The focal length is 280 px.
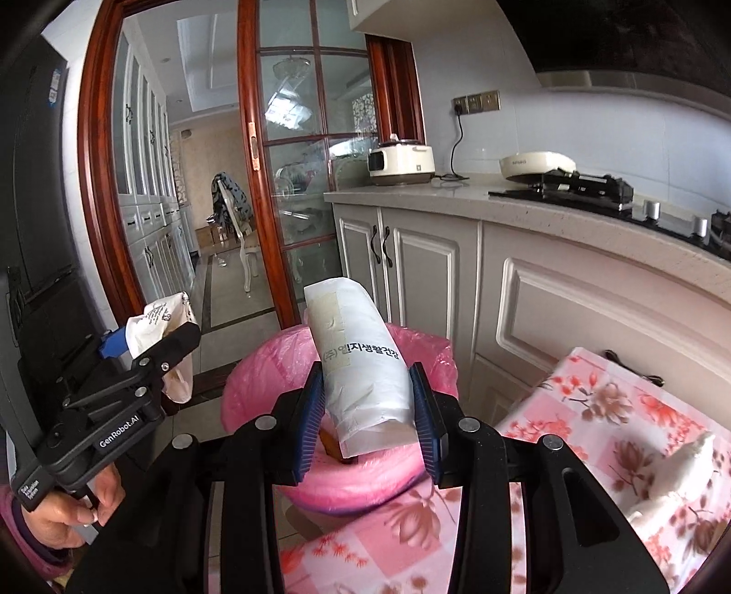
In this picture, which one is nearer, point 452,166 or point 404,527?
point 404,527

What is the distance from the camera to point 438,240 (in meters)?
0.656

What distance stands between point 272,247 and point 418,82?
1142mm

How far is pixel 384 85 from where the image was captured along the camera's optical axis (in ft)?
3.759

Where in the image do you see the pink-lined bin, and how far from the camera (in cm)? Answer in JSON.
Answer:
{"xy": [255, 379], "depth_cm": 32.1}

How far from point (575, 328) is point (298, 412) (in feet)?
1.616

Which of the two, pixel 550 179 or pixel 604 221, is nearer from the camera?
pixel 604 221

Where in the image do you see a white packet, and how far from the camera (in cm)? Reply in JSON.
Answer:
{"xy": [360, 366], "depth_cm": 10.6}

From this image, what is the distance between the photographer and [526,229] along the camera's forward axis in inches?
16.77

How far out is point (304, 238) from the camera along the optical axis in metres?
1.329

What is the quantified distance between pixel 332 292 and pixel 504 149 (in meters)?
1.134

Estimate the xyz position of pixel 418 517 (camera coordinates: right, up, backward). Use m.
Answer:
(0.046, -0.194, -0.198)

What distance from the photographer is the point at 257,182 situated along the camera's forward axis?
1061 mm

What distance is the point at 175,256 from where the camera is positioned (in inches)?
85.42

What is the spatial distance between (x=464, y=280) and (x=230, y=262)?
359.4cm

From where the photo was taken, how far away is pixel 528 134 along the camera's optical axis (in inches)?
31.20

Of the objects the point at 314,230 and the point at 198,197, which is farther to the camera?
the point at 198,197

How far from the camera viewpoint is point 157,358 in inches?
4.97

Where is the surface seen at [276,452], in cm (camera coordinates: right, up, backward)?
(-2.6, -4.2, -6.9)
